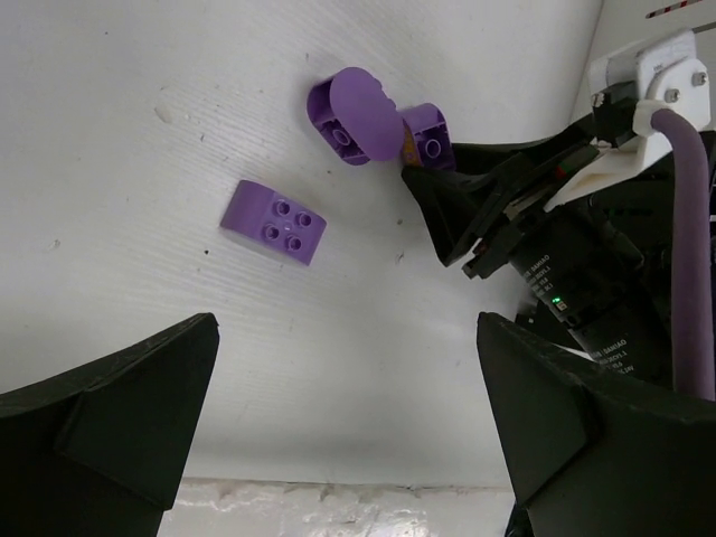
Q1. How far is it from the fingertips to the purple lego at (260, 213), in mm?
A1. 128 millimetres

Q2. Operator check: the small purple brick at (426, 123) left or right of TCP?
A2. right

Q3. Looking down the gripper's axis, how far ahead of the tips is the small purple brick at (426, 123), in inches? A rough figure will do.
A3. 8 inches

